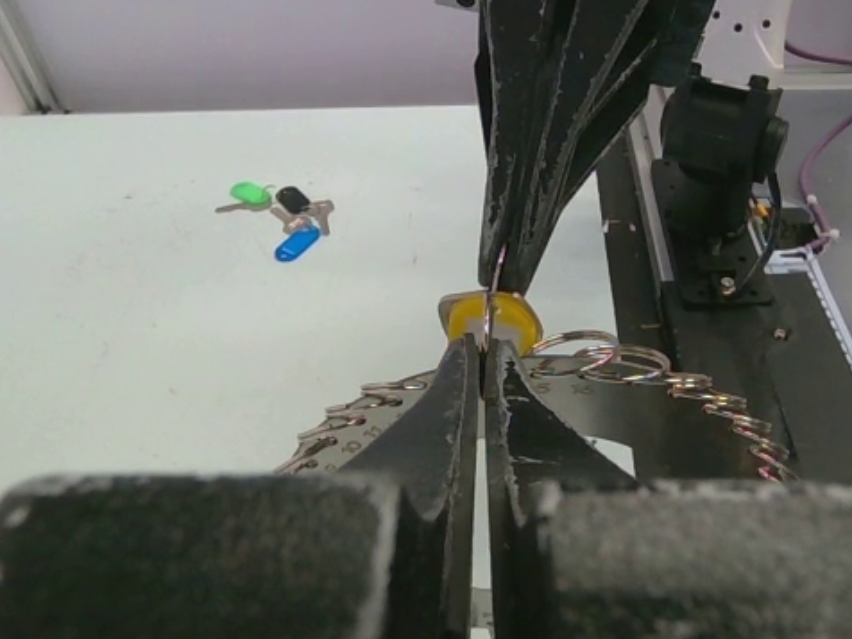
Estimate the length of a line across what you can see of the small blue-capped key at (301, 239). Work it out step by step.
Physical size ≈ 4.7 cm
Edges: (278, 260), (316, 227)
Apparent size = √((316 - 278)² + (260 - 227)²) = 50 px
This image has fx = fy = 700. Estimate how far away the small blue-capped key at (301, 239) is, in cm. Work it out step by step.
Distance from the camera = focal length · physical size / apparent size = 700 · 4.7 / 50 = 65.8 cm
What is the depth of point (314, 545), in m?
0.033
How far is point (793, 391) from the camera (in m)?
0.475
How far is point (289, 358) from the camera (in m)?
0.525
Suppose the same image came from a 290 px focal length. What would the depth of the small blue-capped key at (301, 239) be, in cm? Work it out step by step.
Distance from the camera = focal length · physical size / apparent size = 290 · 4.7 / 50 = 27.3 cm
